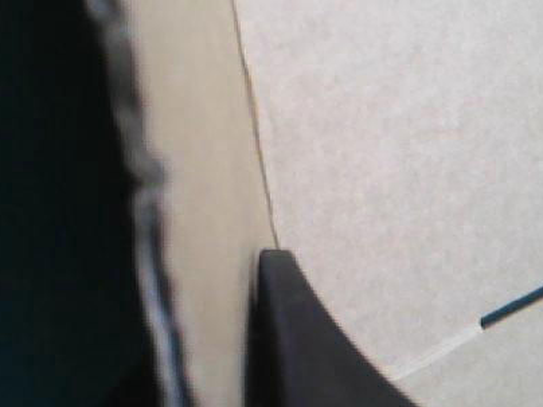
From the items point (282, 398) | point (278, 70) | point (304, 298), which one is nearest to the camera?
point (282, 398)

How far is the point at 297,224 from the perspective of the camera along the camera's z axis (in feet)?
0.525

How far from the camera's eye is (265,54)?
139 mm

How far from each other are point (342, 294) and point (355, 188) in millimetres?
29

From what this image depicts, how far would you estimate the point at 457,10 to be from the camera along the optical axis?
0.516 ft

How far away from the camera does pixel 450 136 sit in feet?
0.562

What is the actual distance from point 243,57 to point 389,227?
0.206 ft

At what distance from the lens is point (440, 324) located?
0.196 metres

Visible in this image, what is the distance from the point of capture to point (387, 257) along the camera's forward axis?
0.582 feet

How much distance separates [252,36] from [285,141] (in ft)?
0.085

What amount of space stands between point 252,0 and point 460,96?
6.4cm

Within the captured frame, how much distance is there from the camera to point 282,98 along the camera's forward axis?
0.476ft

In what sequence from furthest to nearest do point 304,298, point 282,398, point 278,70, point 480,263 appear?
point 480,263, point 278,70, point 304,298, point 282,398

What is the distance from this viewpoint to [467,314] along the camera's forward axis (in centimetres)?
20.0

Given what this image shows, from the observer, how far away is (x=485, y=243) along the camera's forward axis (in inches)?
7.58

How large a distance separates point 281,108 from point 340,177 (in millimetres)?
26

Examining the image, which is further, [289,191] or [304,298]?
[289,191]

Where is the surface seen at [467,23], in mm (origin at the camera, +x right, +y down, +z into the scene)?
(47, -44, 160)

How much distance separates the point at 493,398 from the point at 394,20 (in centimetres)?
12.9

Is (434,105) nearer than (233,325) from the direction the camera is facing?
No

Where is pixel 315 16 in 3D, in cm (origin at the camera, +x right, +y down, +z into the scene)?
(1.0, -4.0, 14.1)

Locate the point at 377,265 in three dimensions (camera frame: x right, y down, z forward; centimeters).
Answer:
(2.7, 1.6, 17.7)

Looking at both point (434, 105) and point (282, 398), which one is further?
point (434, 105)
